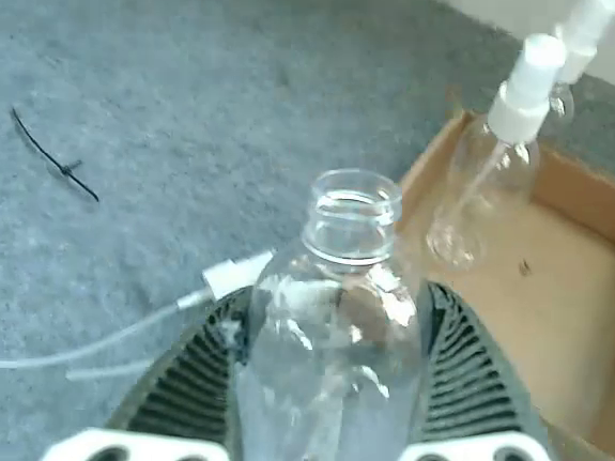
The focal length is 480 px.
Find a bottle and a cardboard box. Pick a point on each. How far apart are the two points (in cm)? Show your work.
Bottle: pixel (493, 169), depth ≈ 23.9 cm
Cardboard box: pixel (585, 322), depth ≈ 27.7 cm
Offset across the image ≈ 10.6 cm
Depth offset = 27.7 - 23.9 = 3.8 cm
Distance = √(offset across the image² + depth offset²) = √(10.6² + 3.8²) = 11.3 cm
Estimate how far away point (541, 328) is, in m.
0.272
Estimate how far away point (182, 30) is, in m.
0.399
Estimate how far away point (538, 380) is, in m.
0.254
